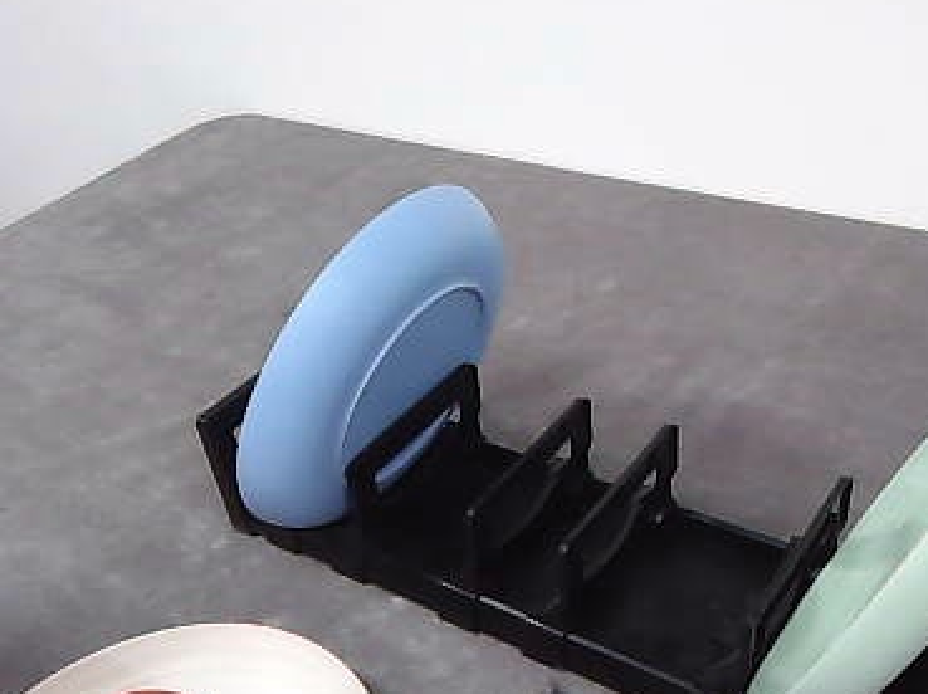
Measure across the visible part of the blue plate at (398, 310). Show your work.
Physical size ≈ 18.7 cm
Edges: (241, 495), (489, 214)
Apparent size = √((489 − 241)² + (495 − 214)²) = 375 px
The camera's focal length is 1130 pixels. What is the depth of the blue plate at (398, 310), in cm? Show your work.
Depth = focal length × physical size / apparent size = 1130 × 18.7 / 375 = 56.3 cm
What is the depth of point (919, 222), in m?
0.840
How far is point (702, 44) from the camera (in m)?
0.845
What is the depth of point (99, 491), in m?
0.696
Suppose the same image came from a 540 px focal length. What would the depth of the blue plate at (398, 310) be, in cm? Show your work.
Depth = focal length × physical size / apparent size = 540 × 18.7 / 375 = 26.9 cm
